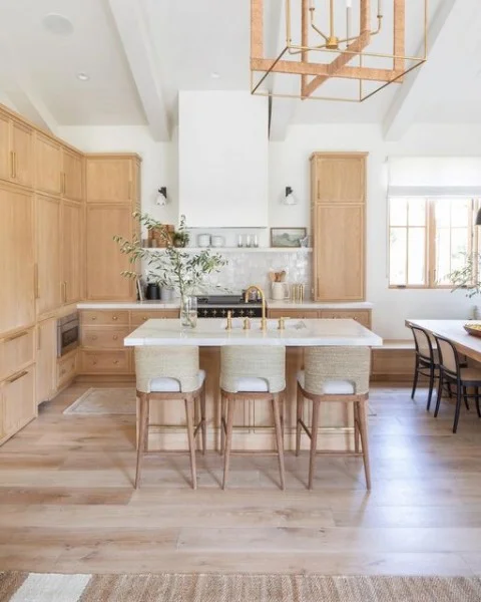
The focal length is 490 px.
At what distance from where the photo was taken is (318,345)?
3.22 metres

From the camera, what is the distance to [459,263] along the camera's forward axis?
20.8ft

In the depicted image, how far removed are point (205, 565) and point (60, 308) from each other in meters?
3.50

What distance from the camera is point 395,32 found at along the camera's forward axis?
224 cm

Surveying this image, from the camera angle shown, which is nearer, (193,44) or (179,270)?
(179,270)

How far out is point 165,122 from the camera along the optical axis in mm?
5922

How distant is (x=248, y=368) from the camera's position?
3.04 metres

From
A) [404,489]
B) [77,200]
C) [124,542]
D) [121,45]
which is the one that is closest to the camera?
[124,542]

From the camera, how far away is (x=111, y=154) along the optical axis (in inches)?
232

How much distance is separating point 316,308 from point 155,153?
2854mm

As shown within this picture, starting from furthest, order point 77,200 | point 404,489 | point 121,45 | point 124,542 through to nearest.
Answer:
point 77,200 > point 121,45 > point 404,489 > point 124,542

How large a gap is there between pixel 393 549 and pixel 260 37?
8.27 ft

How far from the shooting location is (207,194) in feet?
19.0

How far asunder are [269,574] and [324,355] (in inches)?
49.9

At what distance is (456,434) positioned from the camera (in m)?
4.02

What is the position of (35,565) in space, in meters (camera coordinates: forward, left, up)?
(2.34, 0.97, -1.25)

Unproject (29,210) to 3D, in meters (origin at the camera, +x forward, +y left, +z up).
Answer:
(4.37, 1.87, 0.80)

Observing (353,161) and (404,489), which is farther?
(353,161)

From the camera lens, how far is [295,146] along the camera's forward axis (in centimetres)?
629

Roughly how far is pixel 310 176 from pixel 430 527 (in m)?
4.58

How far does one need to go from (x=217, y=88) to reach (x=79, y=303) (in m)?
2.94

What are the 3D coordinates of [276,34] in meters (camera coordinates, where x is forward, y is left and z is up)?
(4.65, -0.34, 2.51)

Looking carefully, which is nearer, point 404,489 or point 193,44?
point 404,489
